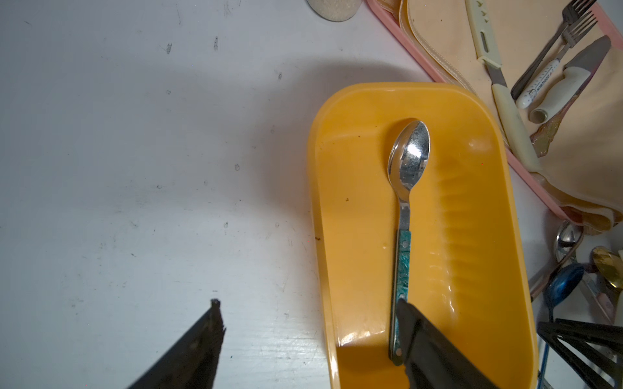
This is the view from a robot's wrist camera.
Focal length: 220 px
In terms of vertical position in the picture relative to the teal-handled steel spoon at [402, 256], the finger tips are further down.
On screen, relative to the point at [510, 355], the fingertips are higher.
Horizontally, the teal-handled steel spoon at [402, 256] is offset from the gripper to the right.
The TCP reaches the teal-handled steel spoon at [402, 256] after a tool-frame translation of 90 mm to the right, 60 mm down and 97 mm forward.
